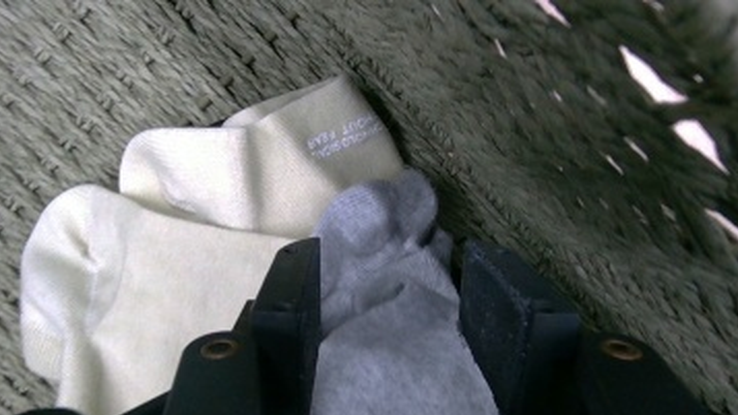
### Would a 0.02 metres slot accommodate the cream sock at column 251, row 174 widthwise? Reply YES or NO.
NO.

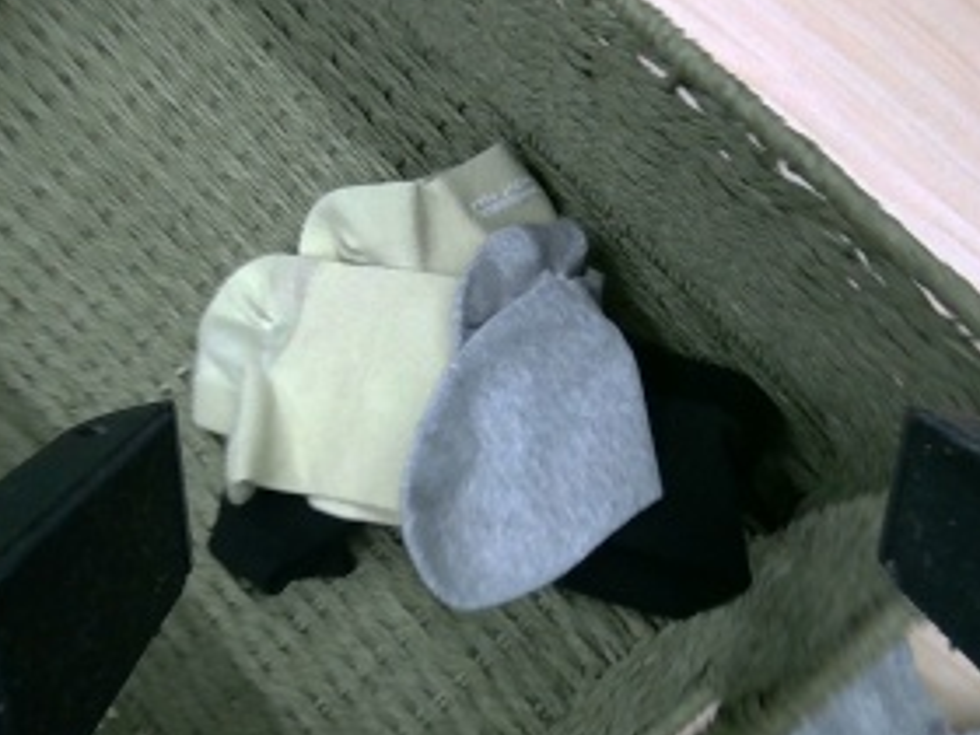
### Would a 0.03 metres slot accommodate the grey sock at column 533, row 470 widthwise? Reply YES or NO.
NO.

